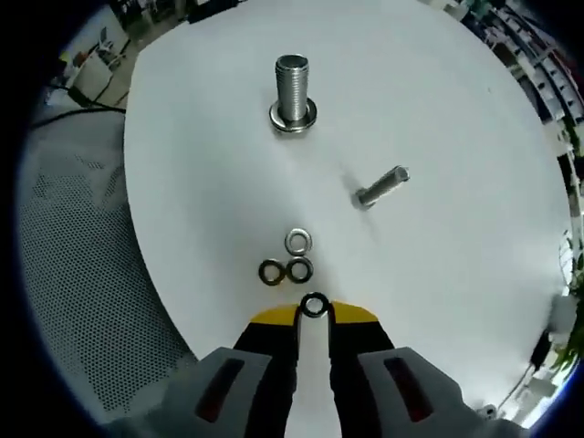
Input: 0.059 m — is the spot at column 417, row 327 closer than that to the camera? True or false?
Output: False.
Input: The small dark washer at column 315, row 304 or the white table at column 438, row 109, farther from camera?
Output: The white table.
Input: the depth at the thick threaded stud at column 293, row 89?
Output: Around 0.099 m.
